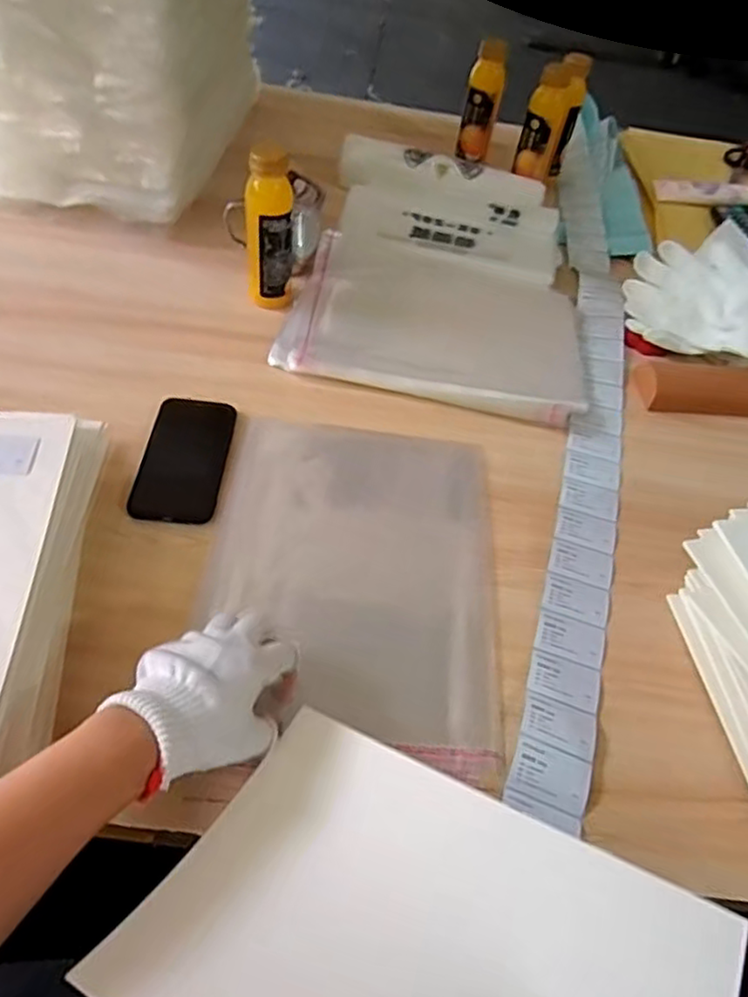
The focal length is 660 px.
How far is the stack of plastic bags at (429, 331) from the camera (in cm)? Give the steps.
Opposite edges: (276, 337), (587, 403)
Actual span across the line of sight ≈ 38.5 cm
Apparent span = sqrt((587 - 276)^2 + (403 - 337)^2) = 318 px
Depth = focal length * actual span / apparent span = 660 * 38.5 / 318 = 79.9 cm
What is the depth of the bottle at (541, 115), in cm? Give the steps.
Opposite edges: (559, 62), (528, 178)
Actual span across the line of sight ≈ 17.7 cm
Apparent span = sqrt((559 - 528)^2 + (178 - 62)^2) = 120 px
Depth = focal length * actual span / apparent span = 660 * 17.7 / 120 = 97.3 cm
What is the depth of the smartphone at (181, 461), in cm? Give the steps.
Opposite edges: (196, 400), (167, 523)
Actual span across the line of sight ≈ 12.4 cm
Apparent span = sqrt((196 - 167)^2 + (523 - 400)^2) = 126 px
Depth = focal length * actual span / apparent span = 660 * 12.4 / 126 = 65.0 cm
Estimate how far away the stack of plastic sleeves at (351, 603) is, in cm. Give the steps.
Opposite edges: (457, 443), (460, 780)
Actual span across the line of sight ≈ 29.6 cm
Apparent span = sqrt((460 - 457)^2 + (780 - 443)^2) = 337 px
Depth = focal length * actual span / apparent span = 660 * 29.6 / 337 = 58.0 cm
